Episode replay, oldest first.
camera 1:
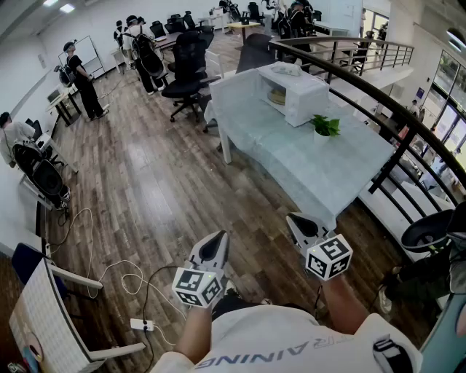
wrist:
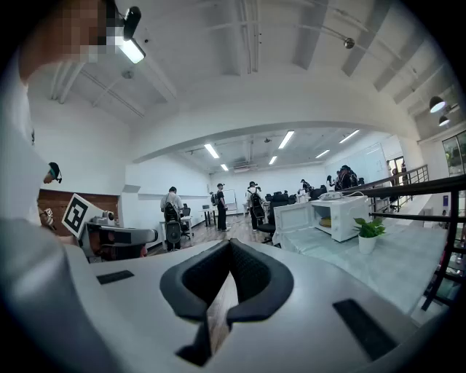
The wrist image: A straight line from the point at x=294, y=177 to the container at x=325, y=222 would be 5.40 metres long.
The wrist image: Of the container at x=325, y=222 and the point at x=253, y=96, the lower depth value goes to the container at x=325, y=222.
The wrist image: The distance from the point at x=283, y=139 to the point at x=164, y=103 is 3.67 metres.
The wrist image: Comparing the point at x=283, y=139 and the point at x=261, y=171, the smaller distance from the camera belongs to the point at x=283, y=139.
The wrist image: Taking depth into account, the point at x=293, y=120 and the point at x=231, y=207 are 4.81 metres apart.
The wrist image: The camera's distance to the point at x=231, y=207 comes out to 5.64 metres.
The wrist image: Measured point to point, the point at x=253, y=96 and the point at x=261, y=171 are 4.34 metres apart.
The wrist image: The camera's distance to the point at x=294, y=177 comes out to 5.42 metres.
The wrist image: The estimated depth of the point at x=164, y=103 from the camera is 1.88 metres.
